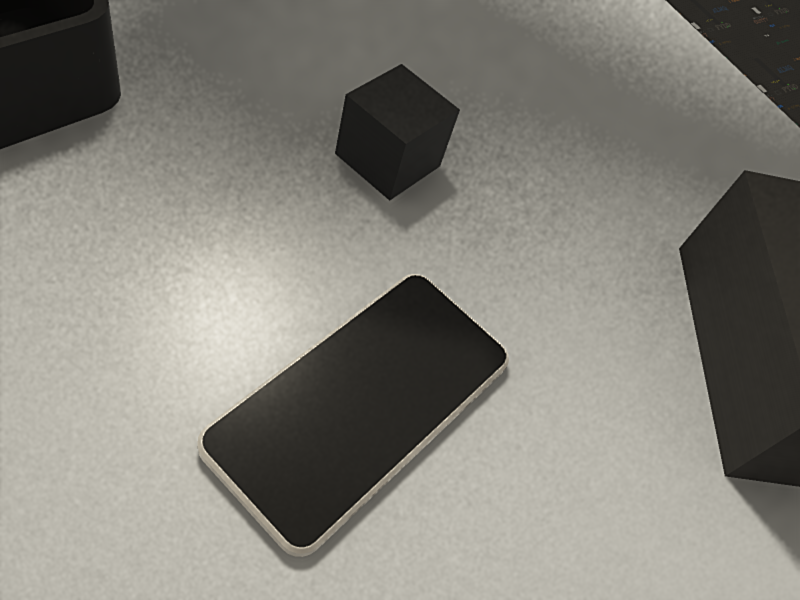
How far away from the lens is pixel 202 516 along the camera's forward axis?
306 millimetres

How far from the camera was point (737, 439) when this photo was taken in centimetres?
36.2

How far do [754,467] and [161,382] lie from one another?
283 millimetres

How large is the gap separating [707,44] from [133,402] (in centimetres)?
50.6

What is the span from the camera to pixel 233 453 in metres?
0.315

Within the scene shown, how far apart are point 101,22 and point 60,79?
0.120 feet

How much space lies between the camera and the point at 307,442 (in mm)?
325

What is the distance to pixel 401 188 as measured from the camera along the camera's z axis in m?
0.425

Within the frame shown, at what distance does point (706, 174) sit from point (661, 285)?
0.112 meters

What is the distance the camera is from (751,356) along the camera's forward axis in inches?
14.25

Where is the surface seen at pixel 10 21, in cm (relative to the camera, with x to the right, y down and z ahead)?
(-23.0, -16.5, 43.8)

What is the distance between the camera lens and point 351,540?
31.3cm

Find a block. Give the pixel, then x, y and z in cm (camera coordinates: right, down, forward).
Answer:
[395,130], at (-0.2, -9.0, 39.1)

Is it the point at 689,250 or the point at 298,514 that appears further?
the point at 689,250

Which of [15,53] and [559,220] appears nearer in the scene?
[15,53]

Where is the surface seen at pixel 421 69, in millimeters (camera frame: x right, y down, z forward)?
(14, -154, 495)

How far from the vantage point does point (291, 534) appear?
0.301 m
